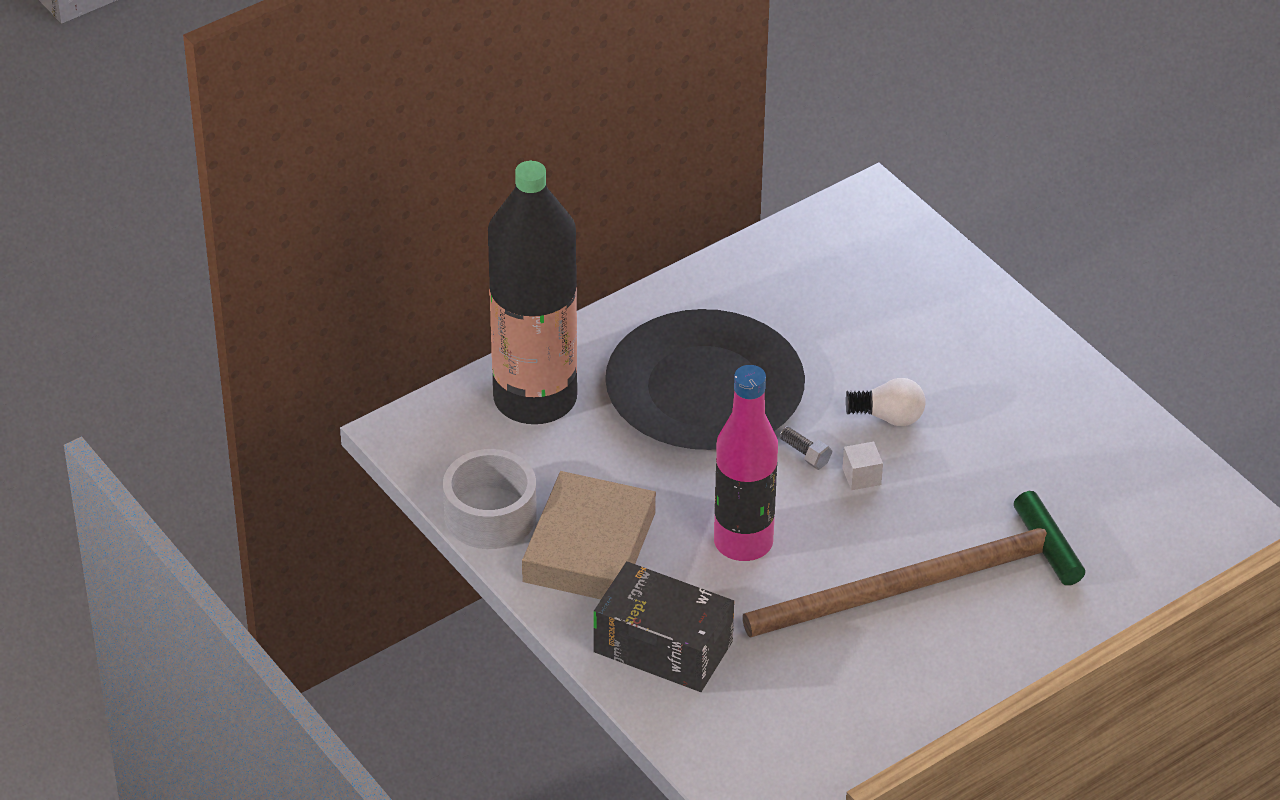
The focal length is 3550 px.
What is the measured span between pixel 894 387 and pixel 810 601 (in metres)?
0.290

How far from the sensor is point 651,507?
3.563 m

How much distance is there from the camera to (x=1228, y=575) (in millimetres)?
3188

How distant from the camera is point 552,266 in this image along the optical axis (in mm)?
3527

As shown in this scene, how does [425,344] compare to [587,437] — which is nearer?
[587,437]

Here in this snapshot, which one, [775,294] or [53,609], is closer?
[775,294]

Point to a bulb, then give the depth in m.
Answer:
(889, 402), 3.649 m

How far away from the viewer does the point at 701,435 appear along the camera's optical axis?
365.3cm

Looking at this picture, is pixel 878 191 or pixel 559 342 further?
pixel 878 191

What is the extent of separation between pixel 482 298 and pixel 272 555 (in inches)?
15.20

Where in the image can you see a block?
(862,465)

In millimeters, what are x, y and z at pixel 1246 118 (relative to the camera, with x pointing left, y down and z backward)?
(-863, -400, -5052)

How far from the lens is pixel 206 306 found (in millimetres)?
4766

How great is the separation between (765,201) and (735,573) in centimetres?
146.0

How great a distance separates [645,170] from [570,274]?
556 mm

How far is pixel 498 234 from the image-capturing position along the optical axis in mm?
3523

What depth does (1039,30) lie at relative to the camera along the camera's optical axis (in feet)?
17.021

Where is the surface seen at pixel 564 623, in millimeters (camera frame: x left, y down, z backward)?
(74, 219, -3486)

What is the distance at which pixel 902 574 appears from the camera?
3500 millimetres
